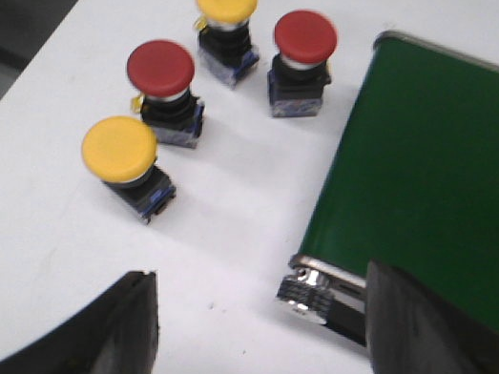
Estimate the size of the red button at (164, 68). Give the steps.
Actual size ≈ 3.7 cm
Opposite edges: (127, 68), (194, 68)
Apparent size = 194 − 127 = 67 px
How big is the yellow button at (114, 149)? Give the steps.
Actual size ≈ 3.7 cm
Opposite edges: (82, 149), (155, 149)
Apparent size = 155 − 82 = 73 px
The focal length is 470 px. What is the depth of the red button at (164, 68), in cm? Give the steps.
Depth = focal length × actual size ÷ apparent size = 470 × 3.7 ÷ 67 = 26.0 cm
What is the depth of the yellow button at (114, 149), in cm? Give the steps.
Depth = focal length × actual size ÷ apparent size = 470 × 3.7 ÷ 73 = 23.8 cm
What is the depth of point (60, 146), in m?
0.326
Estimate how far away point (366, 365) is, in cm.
28.2
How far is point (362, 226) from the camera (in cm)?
24.2
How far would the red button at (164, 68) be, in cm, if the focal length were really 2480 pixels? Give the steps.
Depth = focal length × actual size ÷ apparent size = 2480 × 3.7 ÷ 67 = 137.0 cm
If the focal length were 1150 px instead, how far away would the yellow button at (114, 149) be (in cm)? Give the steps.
Depth = focal length × actual size ÷ apparent size = 1150 × 3.7 ÷ 73 = 58.3 cm
